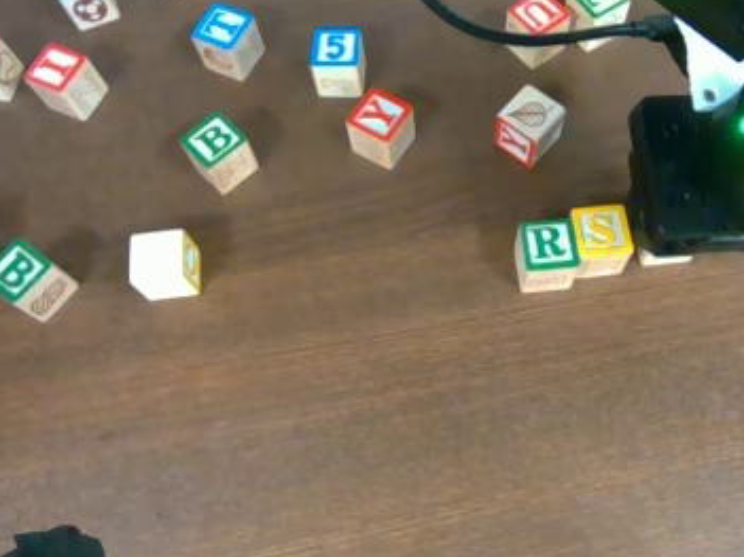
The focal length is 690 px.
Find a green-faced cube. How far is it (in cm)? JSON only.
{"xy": [24, 276], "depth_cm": 37.6}
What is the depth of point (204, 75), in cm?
45.8
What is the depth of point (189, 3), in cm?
48.0
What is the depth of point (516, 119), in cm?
40.6
